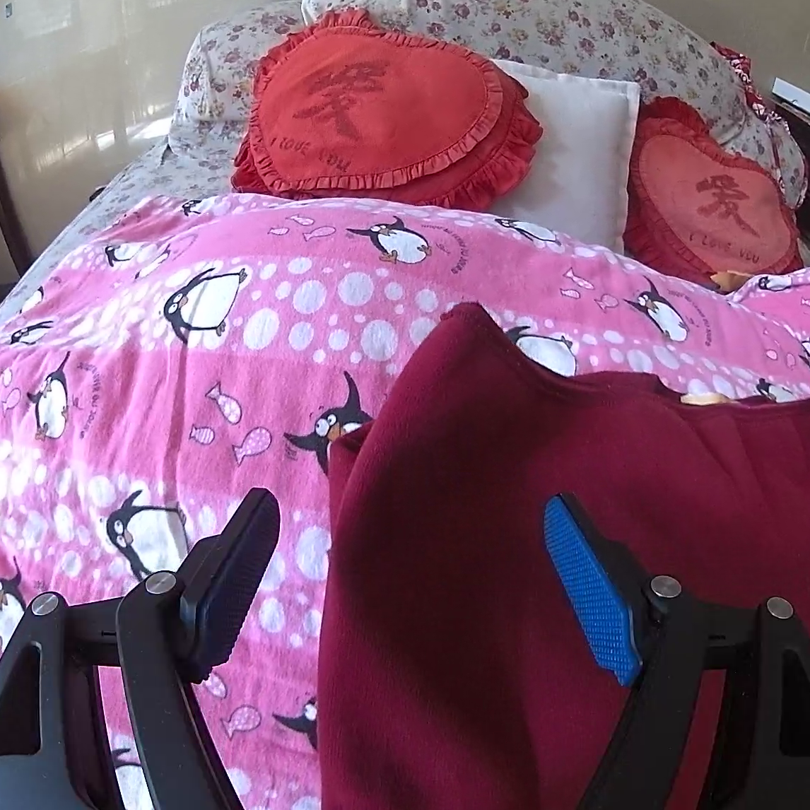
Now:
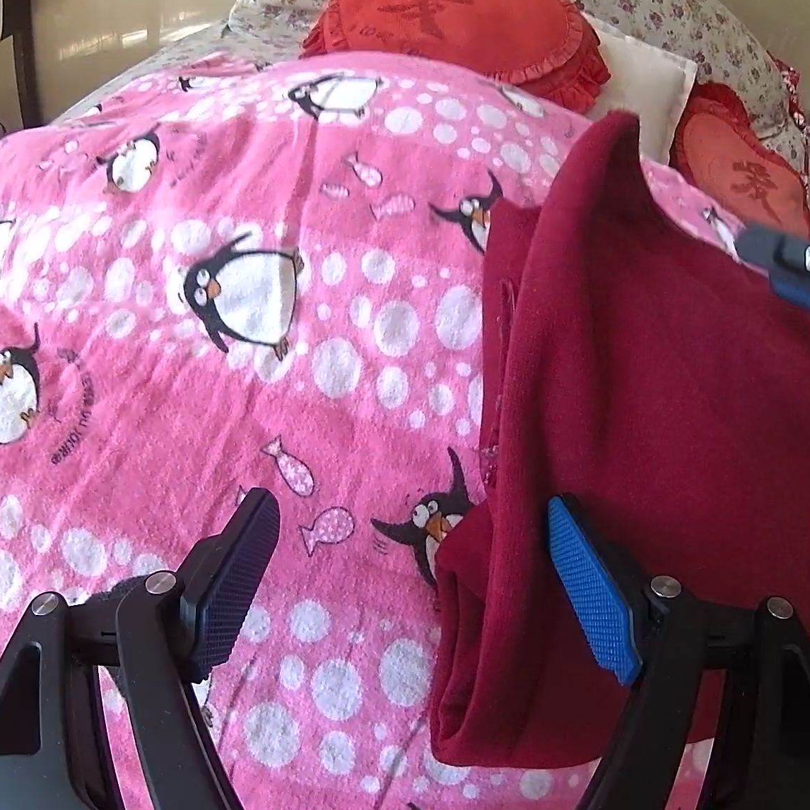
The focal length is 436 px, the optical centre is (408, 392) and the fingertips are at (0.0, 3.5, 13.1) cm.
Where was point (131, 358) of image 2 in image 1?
[84, 593]
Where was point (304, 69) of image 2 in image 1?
[182, 263]
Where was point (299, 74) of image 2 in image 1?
[177, 273]
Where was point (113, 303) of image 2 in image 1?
[63, 544]
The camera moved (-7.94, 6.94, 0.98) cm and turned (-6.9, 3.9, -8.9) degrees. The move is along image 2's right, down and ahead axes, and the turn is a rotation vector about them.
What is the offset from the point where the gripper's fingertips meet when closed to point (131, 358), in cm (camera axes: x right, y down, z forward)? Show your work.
In image 1: (84, 593)
Lens distortion: too large to triangulate
Depth ≈ 14.7 cm
Right of the camera ≈ -10.9 cm
Down from the camera ≈ -1.3 cm
Offset = (right, down, depth) - fingertips = (-10.9, -1.3, 14.7) - (0.0, 3.5, 13.1) = (-10.9, -4.8, 1.6) cm
Is that point where the fingertips would close? no
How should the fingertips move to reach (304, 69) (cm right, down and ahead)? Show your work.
In image 1: (182, 263)
Lens distortion: large, but it has little effect on this depth
Corrected for the turn = (182, 263) rotated by (6.9, -3.9, 8.9) degrees = (160, 158)
Parallax in x = 160 - 304 = -144 px
Pixels from centre = 160 - 408 = -248 px
Depth = (focal length × move right - pixels from centre × move ahead) / parallax = (436 × (-7.94) - (-248) × 0.98) / (-144) = (-3461.84 - (-243.04)) / (-144) = -3218.8 / (-144) = 22.4 cm
Right of the camera ≈ -6.9 cm
Down from the camera ≈ -21.3 cm
Offset = (right, down, depth) - fingertips = (-6.9, -21.3, 22.4) - (0.0, 3.5, 13.1) = (-6.9, -24.8, 9.3) cm
Is that point where the fingertips would close? no
